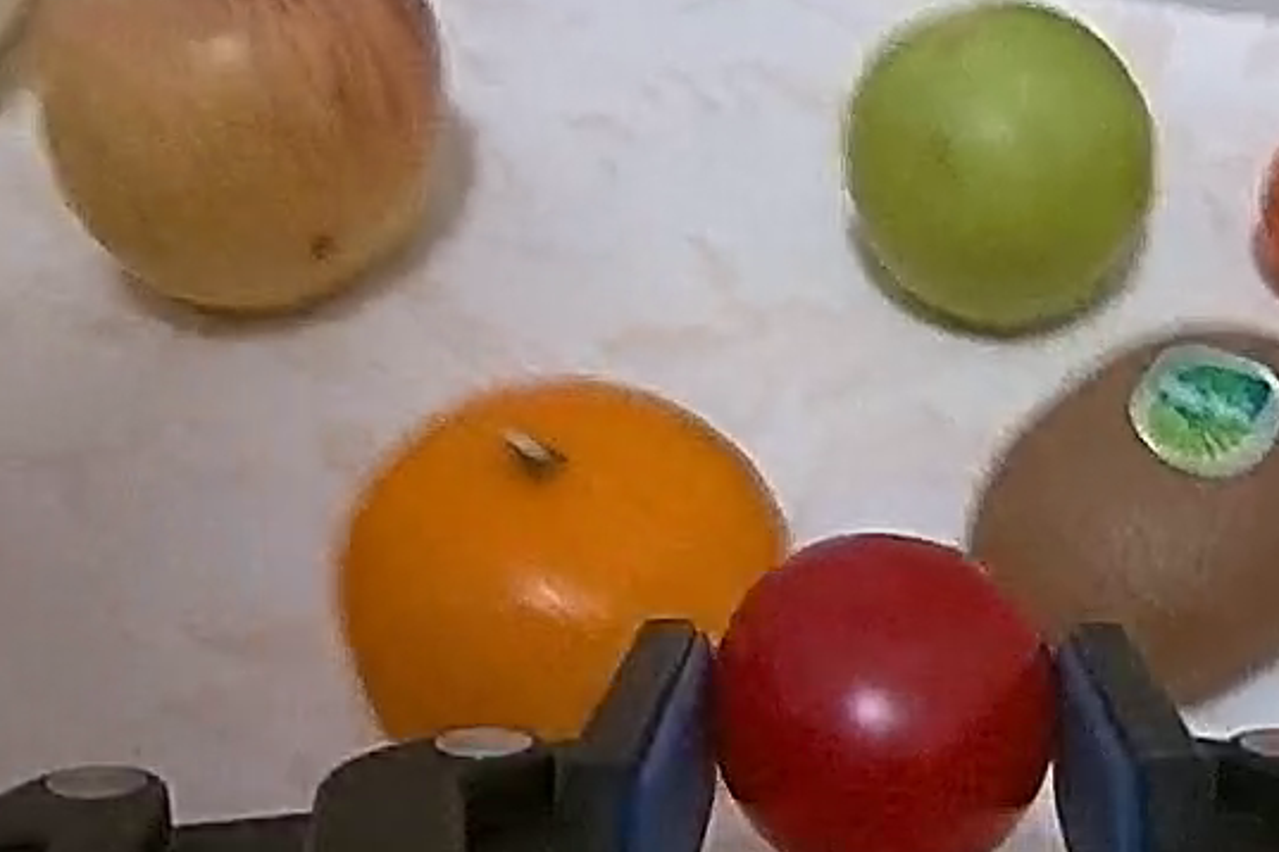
The green fruit at <996, 129> — how wide is it in reality?
[A] 3.6cm [B] 5.1cm
B
I'm trying to tell which is farther from the camera, the small red fruit at <877, 688> or the big orange at <560, 515>.
[A] the small red fruit [B] the big orange
B
